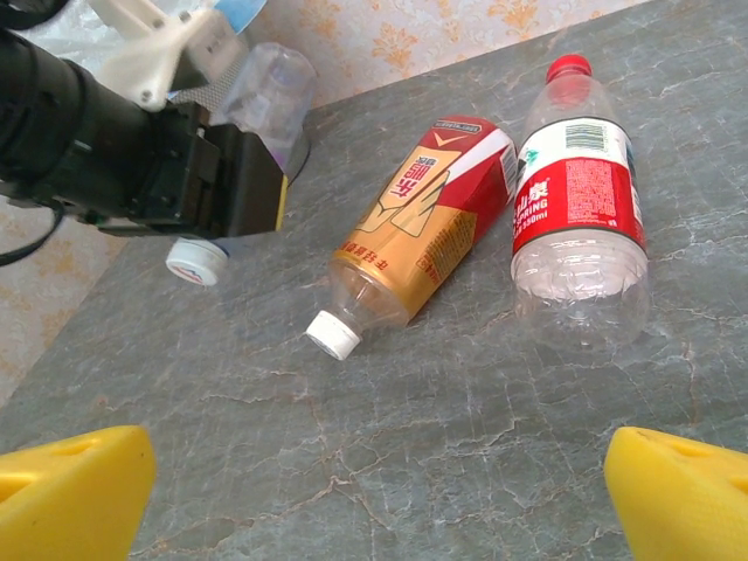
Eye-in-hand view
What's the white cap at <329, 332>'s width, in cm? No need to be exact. 2cm.
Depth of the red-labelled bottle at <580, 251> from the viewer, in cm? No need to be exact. 21cm.
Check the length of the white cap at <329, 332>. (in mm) 29mm.
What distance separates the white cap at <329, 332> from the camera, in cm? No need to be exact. 27cm.
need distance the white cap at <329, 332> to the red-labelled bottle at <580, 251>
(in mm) 142mm.
